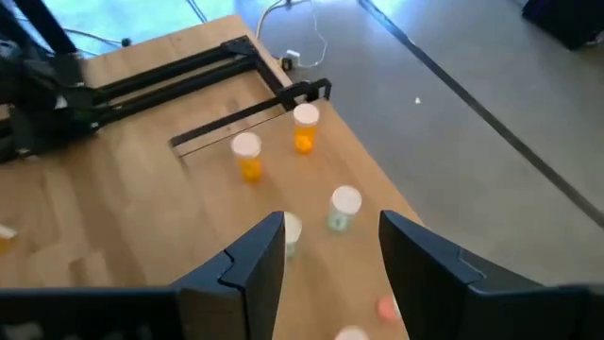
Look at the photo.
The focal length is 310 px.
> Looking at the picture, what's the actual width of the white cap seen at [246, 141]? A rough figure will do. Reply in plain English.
3 cm
